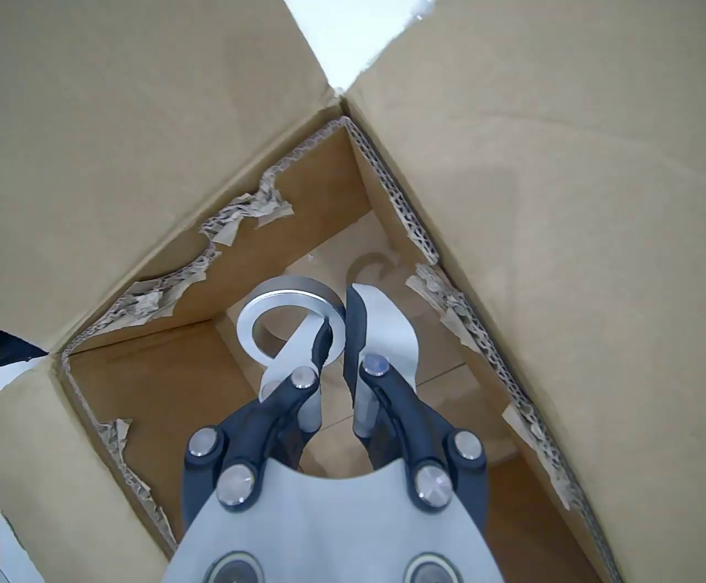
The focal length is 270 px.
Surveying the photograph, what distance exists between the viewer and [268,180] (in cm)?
12.7

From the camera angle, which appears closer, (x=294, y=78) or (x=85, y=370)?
(x=294, y=78)

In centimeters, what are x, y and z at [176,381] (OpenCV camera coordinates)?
(-14.7, 7.8, 23.0)

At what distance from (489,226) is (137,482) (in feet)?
0.813

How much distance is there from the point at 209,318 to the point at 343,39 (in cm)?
32.9

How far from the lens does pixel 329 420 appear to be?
0.967 feet

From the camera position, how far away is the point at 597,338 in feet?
0.306

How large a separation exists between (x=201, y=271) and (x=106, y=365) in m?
0.103

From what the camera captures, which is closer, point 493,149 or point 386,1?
point 493,149

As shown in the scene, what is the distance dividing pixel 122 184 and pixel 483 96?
15.2cm

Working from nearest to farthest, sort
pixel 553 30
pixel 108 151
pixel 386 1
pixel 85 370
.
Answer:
pixel 553 30
pixel 108 151
pixel 85 370
pixel 386 1

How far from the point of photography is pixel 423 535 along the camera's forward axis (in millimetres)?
50

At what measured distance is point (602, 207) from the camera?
0.282 ft

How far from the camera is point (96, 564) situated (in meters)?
0.157

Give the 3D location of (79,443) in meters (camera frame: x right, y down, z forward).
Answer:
(-0.168, 0.095, 0.159)

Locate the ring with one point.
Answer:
(276, 301)

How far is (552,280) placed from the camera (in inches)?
3.76

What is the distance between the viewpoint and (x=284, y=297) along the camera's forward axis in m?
0.122
